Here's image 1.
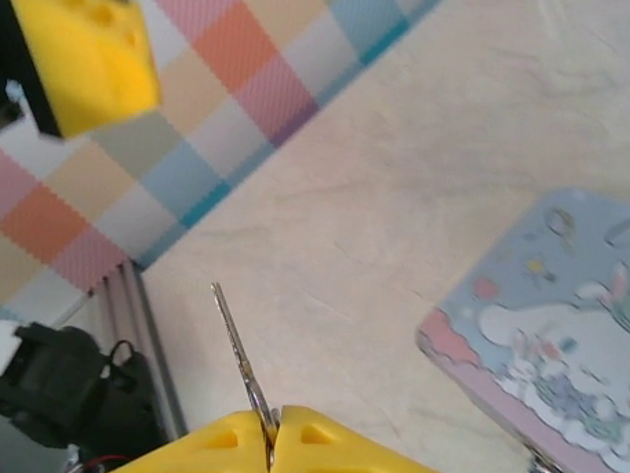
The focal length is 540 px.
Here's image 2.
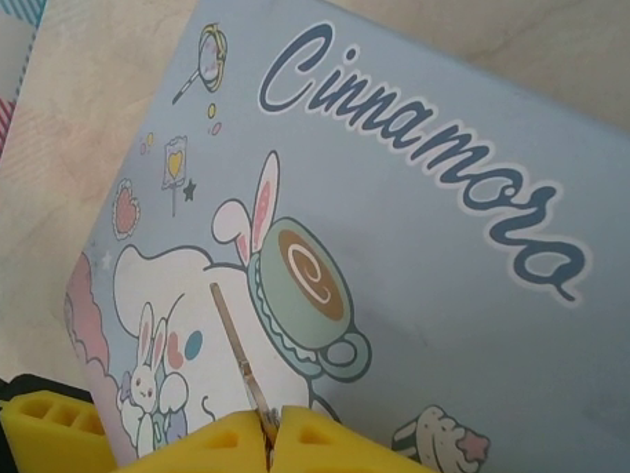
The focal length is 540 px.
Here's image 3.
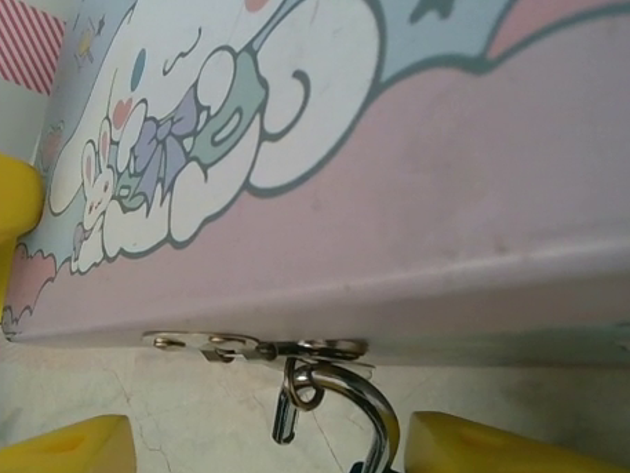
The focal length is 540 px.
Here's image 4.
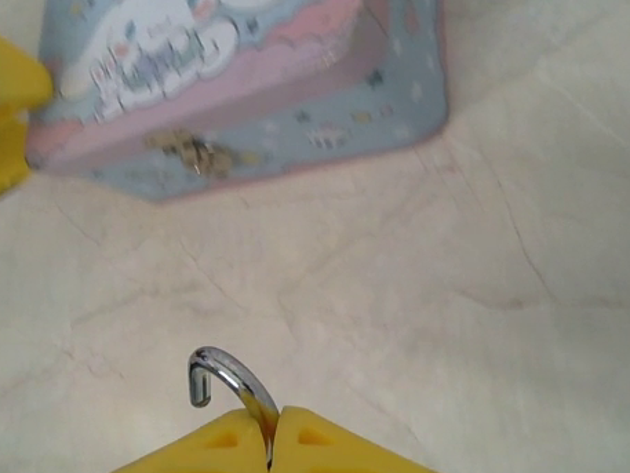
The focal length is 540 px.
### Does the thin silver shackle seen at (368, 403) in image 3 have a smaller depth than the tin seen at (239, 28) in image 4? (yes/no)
yes

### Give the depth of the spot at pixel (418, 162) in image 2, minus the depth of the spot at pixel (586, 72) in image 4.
-0.077 meters

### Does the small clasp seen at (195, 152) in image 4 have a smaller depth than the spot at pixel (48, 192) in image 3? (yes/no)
no

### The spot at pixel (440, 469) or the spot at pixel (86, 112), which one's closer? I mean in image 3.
the spot at pixel (440, 469)

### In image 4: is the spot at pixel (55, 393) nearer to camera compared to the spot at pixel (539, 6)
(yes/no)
no

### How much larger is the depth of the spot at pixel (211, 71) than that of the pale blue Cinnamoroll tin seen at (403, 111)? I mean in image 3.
approx. 0.027 meters

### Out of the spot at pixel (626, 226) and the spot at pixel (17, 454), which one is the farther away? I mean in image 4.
the spot at pixel (17, 454)

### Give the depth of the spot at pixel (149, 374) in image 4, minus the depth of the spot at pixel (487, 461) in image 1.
-0.064 meters

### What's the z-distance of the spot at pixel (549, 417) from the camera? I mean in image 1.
approx. 0.254 meters

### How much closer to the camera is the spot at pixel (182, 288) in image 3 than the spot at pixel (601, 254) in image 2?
0.031 meters

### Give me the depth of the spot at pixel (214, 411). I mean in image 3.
approx. 0.181 meters

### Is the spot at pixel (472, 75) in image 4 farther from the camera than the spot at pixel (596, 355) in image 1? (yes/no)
no

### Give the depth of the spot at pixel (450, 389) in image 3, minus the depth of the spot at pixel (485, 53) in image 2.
-0.060 meters

